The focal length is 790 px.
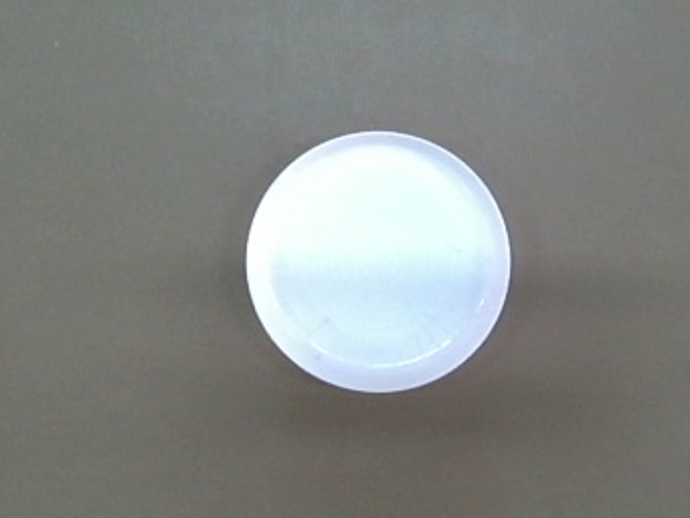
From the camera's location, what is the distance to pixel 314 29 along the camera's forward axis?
545mm

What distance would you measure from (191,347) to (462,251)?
0.210 metres

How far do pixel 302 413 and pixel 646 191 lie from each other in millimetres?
297

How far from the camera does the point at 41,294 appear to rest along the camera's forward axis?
1.915ft

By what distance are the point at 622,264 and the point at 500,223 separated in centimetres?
9.6

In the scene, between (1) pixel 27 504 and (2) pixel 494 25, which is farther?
(1) pixel 27 504

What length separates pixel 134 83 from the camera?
0.558 m

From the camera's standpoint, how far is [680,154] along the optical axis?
541mm

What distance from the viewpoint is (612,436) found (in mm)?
572

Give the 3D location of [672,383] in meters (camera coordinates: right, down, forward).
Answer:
(0.242, 0.092, 0.564)

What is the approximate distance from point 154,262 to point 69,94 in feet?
0.431

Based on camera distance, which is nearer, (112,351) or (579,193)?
(579,193)

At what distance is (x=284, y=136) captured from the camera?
55.7 centimetres

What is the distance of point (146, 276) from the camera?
57.7 cm

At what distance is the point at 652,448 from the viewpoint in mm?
571

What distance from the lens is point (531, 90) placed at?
54.1 centimetres

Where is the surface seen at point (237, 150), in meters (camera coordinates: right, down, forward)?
(-0.075, -0.076, 0.560)

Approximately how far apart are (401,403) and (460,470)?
6.9cm

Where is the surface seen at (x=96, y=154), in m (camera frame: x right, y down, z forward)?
(-0.176, -0.074, 0.567)

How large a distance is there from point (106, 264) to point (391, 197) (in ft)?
0.698

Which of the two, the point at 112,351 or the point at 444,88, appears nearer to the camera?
the point at 444,88
